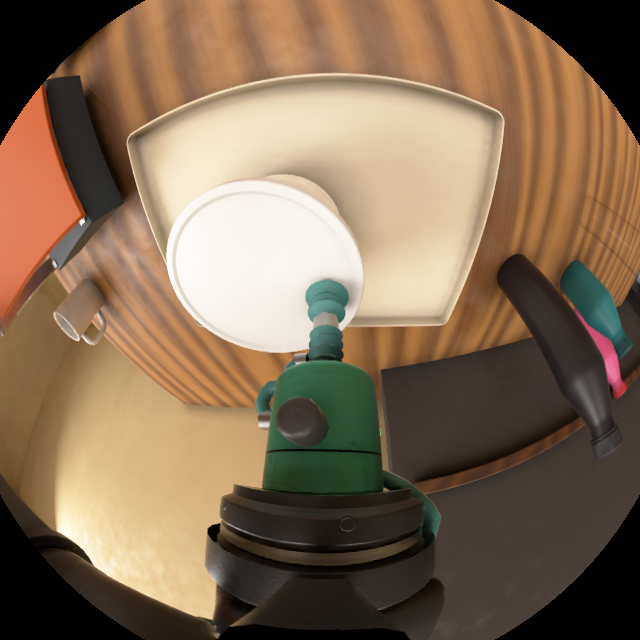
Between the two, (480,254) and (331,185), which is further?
(480,254)

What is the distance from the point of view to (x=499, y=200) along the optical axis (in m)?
0.15

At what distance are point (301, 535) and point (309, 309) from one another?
0.10 meters

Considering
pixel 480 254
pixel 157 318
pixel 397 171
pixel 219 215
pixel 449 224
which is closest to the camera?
pixel 219 215

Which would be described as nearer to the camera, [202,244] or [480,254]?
[202,244]

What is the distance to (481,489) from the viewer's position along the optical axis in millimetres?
182

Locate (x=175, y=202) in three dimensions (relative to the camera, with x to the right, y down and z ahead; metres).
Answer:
(-0.147, -0.119, 0.167)

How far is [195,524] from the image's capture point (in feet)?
1.01

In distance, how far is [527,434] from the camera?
20.1cm

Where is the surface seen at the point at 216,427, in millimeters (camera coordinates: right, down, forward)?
(-285, 296, 509)

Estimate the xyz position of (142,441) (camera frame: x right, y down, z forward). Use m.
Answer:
(-0.617, 0.422, 0.502)

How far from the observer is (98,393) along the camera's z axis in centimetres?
73.5

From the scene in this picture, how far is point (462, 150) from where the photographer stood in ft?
0.41

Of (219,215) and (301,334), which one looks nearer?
(219,215)

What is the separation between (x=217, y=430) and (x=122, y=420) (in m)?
0.56

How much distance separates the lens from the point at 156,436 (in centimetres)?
51.2

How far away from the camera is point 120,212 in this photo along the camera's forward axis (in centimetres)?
16.4

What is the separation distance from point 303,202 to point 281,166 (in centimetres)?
10.5

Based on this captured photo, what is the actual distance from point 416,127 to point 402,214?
3.35 inches

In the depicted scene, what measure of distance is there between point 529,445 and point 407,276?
1.047ft

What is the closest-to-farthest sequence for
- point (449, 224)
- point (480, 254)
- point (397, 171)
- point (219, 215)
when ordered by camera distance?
point (219, 215) → point (397, 171) → point (449, 224) → point (480, 254)

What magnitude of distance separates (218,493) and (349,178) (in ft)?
2.10

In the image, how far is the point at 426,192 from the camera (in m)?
0.16
